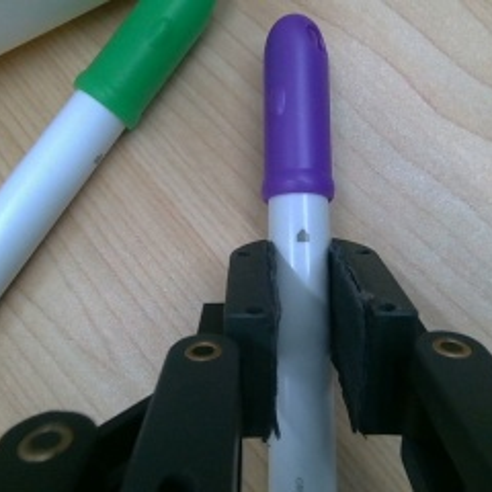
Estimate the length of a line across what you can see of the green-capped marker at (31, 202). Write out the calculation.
Real size ≈ 1.4 cm
Edges: (5, 183), (54, 220)
Apparent size = √((54 − 5)² + (220 − 183)²) = 61 px
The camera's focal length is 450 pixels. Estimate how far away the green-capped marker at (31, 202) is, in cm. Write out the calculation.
Distance = focal length × real size ÷ apparent size = 450 × 1.4 ÷ 61 = 10.3 cm
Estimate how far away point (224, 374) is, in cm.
6.3
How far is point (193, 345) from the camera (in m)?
0.068
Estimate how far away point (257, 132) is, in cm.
11.8
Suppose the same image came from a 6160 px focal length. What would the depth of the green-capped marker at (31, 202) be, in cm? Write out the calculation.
Distance = focal length × real size ÷ apparent size = 6160 × 1.4 ÷ 61 = 141.4 cm
